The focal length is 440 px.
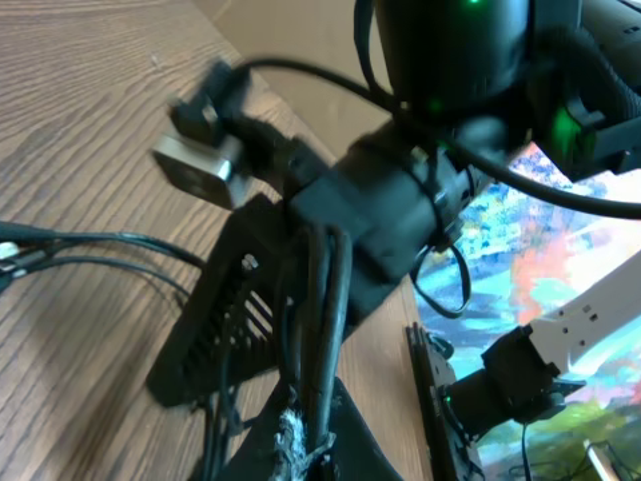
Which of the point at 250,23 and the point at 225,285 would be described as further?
the point at 250,23

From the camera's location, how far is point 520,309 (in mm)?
1140

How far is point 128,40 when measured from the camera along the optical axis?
49.7cm

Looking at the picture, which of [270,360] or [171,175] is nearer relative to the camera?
[270,360]

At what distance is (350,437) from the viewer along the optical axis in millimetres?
65

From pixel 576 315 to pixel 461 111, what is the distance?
32.7cm

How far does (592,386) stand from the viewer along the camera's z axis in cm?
129.3

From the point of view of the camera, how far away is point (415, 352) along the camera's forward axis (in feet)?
1.971

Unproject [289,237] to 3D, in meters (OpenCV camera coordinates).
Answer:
(-0.012, -0.001, 0.168)

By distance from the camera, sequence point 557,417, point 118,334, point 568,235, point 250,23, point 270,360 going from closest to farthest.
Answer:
point 270,360
point 118,334
point 250,23
point 568,235
point 557,417

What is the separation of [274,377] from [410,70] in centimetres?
26.3

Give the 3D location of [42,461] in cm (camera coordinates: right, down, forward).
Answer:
(-12.4, 9.9, 19.1)

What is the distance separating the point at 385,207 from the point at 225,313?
0.250 ft

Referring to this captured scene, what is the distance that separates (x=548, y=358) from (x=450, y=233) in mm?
313

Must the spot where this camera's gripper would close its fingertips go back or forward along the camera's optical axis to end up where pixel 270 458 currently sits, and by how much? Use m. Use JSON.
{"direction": "back", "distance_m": 0.036}

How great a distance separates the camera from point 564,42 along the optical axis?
170mm

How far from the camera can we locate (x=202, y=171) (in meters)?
0.188

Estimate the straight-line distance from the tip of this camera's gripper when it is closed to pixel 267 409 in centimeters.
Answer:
2.2

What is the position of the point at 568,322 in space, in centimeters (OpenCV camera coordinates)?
(24.1, 8.0, 42.1)

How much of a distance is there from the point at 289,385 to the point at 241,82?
157 mm

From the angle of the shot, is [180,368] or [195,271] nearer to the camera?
[180,368]

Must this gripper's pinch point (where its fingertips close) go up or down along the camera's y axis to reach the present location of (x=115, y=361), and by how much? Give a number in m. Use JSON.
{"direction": "down", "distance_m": 0.036}

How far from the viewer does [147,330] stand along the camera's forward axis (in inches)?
11.00

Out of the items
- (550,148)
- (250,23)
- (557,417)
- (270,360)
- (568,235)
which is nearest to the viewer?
(270,360)

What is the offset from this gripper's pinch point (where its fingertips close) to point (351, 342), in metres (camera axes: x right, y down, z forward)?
(0.037, 0.081, 0.394)

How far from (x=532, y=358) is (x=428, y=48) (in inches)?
15.15

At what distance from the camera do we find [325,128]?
0.913 metres
